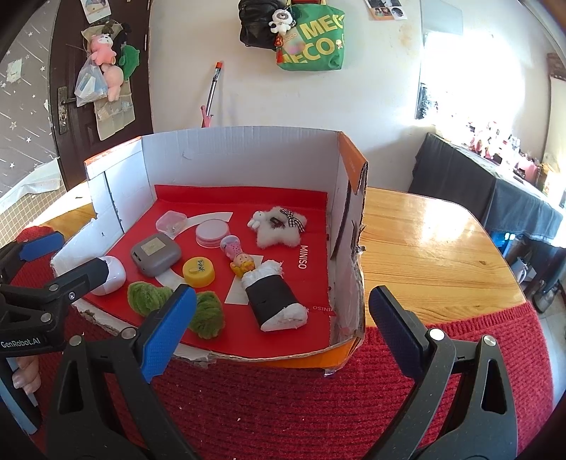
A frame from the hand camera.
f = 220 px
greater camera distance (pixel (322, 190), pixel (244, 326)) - Pixel (322, 190).
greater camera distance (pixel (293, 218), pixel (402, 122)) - Pixel (402, 122).
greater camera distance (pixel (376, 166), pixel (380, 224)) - Pixel (376, 166).
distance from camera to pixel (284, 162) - 10 inches.
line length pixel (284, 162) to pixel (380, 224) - 6 inches.
